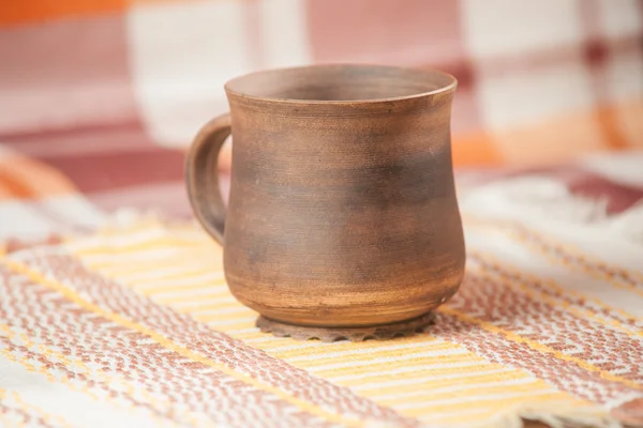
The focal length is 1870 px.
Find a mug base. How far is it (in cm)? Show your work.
Position in the image: (346, 331)
Opposite edges: (263, 331), (432, 322)
Apparent size = √((432 − 263)² + (331 − 322)²) = 169 px
Physical size ≈ 6.5 cm
Depth = focal length × physical size ÷ apparent size = 1870 × 6.5 ÷ 169 = 71.9 cm
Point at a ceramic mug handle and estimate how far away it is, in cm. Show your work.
Position in the image: (208, 176)
Opposite edges: (207, 231), (212, 119)
Apparent size = √((212 − 207)² + (231 − 119)²) = 112 px
Physical size ≈ 4.5 cm
Depth = focal length × physical size ÷ apparent size = 1870 × 4.5 ÷ 112 = 75.1 cm
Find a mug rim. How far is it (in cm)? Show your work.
Position in the image: (342, 102)
Opposite edges: (224, 87), (455, 80)
Apparent size = √((455 − 224)² + (87 − 80)²) = 231 px
Physical size ≈ 8.7 cm
Depth = focal length × physical size ÷ apparent size = 1870 × 8.7 ÷ 231 = 70.4 cm
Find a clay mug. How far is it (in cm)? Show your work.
Position in the image: (333, 193)
Opposite edges: (252, 73), (419, 315)
Apparent size = √((419 − 252)² + (315 − 73)²) = 294 px
Physical size ≈ 10.9 cm
Depth = focal length × physical size ÷ apparent size = 1870 × 10.9 ÷ 294 = 69.3 cm
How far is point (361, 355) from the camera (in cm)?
69.7
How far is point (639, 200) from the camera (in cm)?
90.9
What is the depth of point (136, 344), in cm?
71.9
